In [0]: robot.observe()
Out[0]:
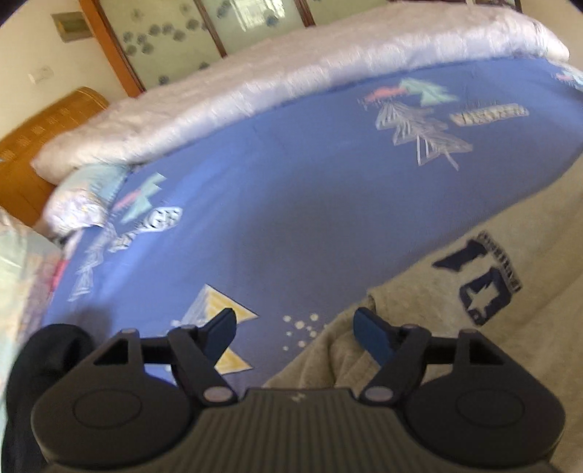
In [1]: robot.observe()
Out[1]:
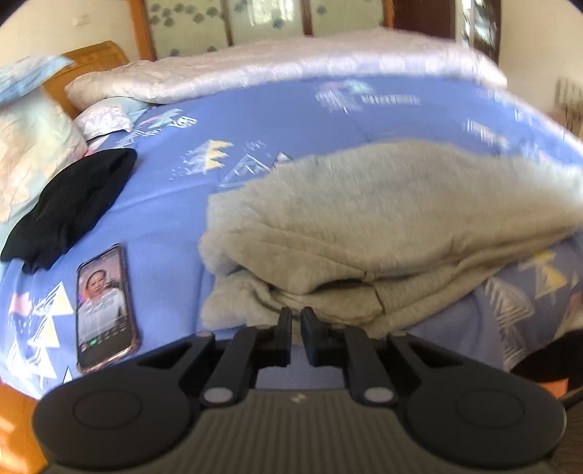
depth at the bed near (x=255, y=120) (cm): 52.6
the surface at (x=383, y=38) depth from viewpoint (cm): 96.4
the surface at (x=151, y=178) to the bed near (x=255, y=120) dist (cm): 25.0
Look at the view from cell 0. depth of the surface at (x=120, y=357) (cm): 7.5
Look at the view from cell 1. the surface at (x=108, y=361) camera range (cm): 18.1
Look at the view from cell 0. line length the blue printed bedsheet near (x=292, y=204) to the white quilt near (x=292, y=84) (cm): 37.3
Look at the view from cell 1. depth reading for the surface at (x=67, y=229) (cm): 27.3
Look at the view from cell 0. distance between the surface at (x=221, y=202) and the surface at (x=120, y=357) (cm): 28.7
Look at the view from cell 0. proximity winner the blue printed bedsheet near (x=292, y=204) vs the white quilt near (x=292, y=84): blue printed bedsheet
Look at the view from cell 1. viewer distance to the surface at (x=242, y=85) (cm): 75.5
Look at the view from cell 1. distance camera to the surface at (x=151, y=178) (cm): 40.7
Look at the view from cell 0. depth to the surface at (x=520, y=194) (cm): 19.8
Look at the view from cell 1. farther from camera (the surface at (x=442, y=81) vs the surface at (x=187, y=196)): surface at (x=442, y=81)
